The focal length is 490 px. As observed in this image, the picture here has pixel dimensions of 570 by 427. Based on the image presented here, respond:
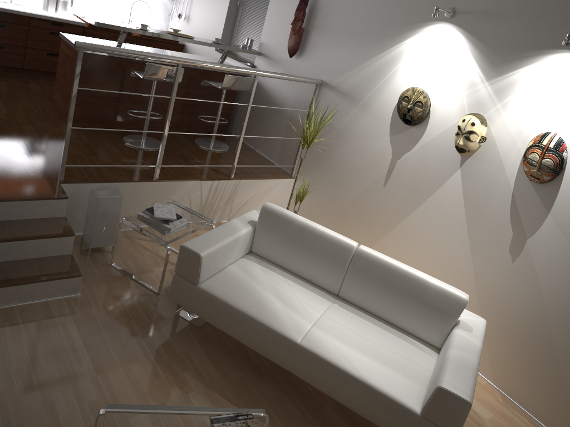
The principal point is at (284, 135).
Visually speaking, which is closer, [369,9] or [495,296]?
[495,296]

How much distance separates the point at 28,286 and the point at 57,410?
33.6 inches

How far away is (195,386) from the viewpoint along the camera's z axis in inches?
106

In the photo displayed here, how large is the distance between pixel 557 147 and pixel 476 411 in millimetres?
1748

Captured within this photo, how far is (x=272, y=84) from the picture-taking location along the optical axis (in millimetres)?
5409

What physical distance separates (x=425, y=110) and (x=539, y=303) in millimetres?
1553

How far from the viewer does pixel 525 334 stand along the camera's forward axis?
10.6ft

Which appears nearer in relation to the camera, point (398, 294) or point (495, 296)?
point (398, 294)

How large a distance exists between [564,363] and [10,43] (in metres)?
6.17

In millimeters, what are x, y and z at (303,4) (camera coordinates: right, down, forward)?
(183, -1331, 4929)

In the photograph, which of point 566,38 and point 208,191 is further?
point 208,191

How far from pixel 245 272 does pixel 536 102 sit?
2.22 m

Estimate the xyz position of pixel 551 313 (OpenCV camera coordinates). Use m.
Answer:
(1.69, 1.13, 3.10)

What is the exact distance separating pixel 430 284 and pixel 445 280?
790mm

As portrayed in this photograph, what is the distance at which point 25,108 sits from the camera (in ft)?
16.2

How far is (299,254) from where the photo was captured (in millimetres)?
3299

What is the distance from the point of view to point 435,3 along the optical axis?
12.6 ft

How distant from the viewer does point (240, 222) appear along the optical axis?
3431 millimetres

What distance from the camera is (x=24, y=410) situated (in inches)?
90.1

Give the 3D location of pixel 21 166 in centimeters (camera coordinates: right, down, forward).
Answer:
(-198, 23, 367)

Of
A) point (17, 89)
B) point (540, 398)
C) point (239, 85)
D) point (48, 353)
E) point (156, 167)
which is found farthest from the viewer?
point (17, 89)

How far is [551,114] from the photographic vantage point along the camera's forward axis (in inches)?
124

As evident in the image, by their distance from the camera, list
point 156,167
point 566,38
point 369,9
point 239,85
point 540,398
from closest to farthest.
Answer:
point 566,38 < point 540,398 < point 156,167 < point 369,9 < point 239,85
